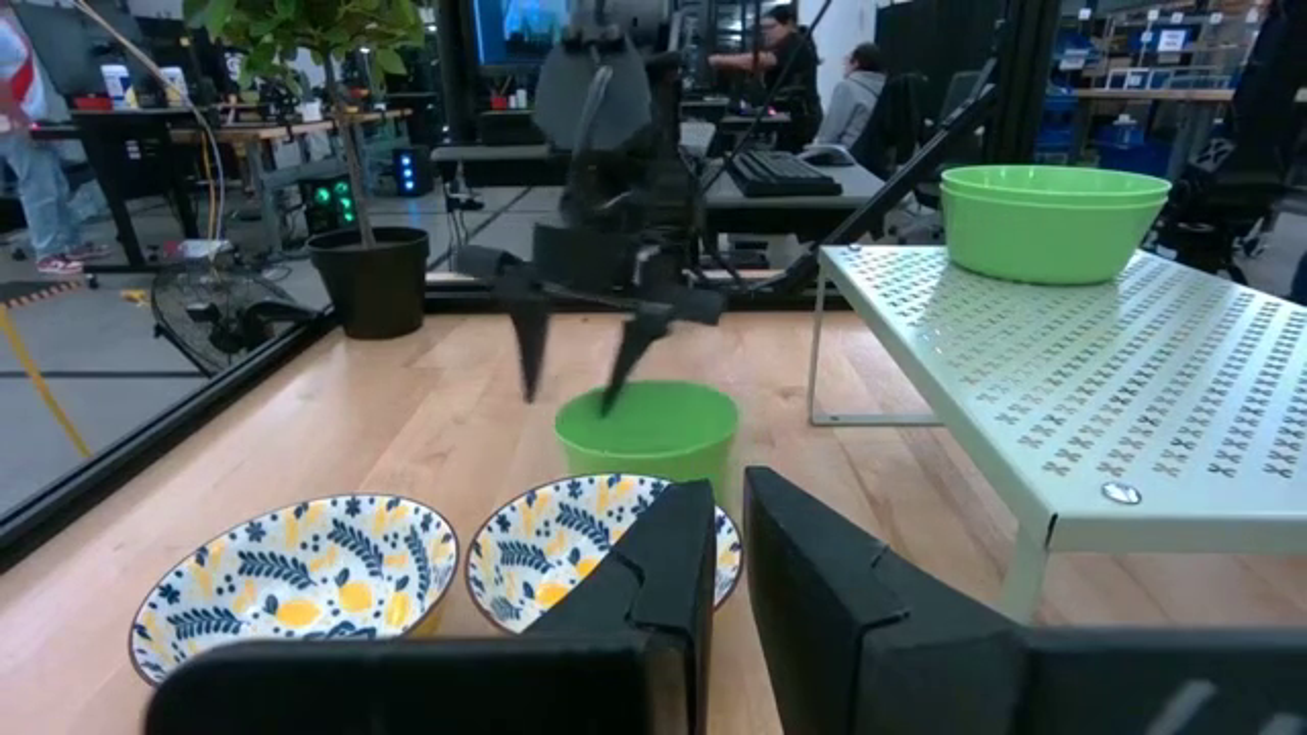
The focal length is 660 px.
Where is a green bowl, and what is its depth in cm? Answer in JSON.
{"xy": [1032, 243], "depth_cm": 35.5}
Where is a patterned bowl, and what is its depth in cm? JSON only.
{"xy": [329, 570], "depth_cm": 32.0}
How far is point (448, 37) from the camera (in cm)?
106.3
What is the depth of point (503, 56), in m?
1.154
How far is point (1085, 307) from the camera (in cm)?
33.9
